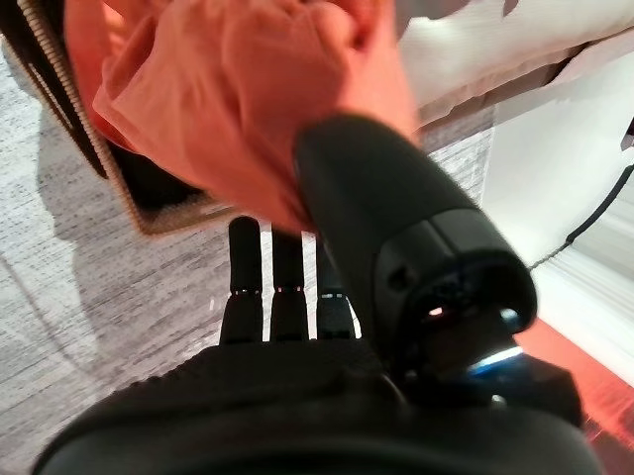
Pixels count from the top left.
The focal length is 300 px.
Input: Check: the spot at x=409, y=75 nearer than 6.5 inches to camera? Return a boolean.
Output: False
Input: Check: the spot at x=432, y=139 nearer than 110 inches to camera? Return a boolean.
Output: True
